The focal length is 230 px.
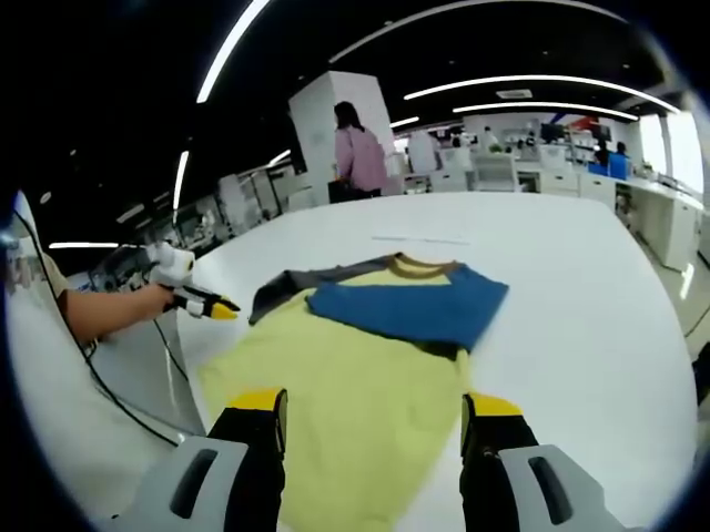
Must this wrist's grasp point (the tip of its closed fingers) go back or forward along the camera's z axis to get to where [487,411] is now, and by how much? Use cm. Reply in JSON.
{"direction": "back", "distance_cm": 5.0}

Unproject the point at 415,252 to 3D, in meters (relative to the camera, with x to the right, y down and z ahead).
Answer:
(0.103, -0.068, 0.491)

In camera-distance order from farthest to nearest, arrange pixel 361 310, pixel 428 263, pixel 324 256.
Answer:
pixel 324 256 → pixel 428 263 → pixel 361 310

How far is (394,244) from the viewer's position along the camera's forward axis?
1.852 feet

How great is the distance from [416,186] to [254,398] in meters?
2.754

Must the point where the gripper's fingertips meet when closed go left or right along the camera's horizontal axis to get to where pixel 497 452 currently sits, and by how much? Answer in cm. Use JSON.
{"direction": "right", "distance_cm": 3.1}

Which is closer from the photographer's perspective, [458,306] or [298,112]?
[458,306]

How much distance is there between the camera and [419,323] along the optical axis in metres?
0.282

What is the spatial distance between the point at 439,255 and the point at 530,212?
0.387m

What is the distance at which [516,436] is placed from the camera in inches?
2.33

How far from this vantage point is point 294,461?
0.518 feet

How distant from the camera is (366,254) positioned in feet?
1.800

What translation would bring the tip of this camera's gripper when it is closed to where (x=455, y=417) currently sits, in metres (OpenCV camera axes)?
(0.064, 0.058, 0.039)

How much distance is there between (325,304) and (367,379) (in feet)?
0.579

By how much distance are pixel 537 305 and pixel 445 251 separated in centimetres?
24.0

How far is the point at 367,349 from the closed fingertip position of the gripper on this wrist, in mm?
147

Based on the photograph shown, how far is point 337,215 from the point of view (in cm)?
112.4

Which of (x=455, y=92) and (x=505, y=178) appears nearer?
(x=505, y=178)

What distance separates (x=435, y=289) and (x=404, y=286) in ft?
0.174

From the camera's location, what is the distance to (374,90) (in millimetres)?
2633

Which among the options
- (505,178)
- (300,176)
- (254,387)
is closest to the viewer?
(254,387)

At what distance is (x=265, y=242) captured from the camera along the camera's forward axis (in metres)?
1.062

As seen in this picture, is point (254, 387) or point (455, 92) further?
point (455, 92)

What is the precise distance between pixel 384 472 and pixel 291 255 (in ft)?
2.194

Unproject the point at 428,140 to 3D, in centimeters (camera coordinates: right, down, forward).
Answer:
(66.6, -155.8, 213.8)

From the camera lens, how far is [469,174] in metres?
2.006

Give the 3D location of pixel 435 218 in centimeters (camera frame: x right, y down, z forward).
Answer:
(20.7, -19.8, 67.5)
